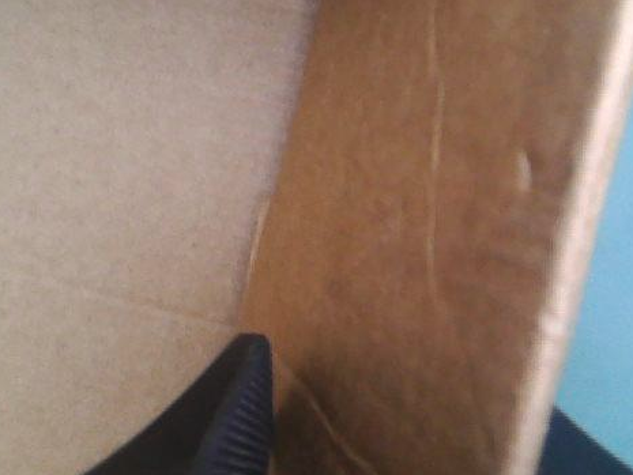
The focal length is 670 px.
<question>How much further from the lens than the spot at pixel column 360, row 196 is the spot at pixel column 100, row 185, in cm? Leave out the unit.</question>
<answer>5.8</answer>
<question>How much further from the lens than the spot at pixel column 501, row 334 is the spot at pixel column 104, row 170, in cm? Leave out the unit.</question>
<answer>9.8</answer>
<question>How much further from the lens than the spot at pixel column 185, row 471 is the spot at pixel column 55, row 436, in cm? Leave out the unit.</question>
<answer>9.9</answer>
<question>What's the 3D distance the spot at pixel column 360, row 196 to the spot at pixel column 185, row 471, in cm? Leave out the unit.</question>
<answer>5.2</answer>
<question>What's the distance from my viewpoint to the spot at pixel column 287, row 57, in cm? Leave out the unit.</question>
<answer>16.3</answer>
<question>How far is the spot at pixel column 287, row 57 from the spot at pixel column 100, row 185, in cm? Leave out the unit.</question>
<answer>5.6</answer>
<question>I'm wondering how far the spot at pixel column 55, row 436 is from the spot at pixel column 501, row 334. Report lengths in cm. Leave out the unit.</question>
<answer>14.1</answer>
